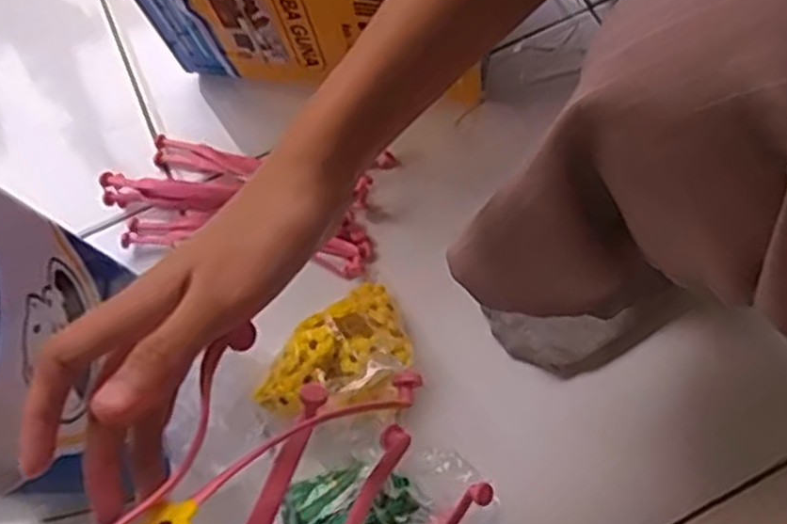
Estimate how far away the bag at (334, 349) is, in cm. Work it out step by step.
Edges: (255, 393), (406, 328)
True size ~ 11.9 cm
Apparent size = sqrt((406 - 255)**2 + (393 - 328)**2) = 164 px
Focal length ~ 750 px
Distance = focal length * true size / apparent size = 750 * 11.9 / 164 = 54.4 cm
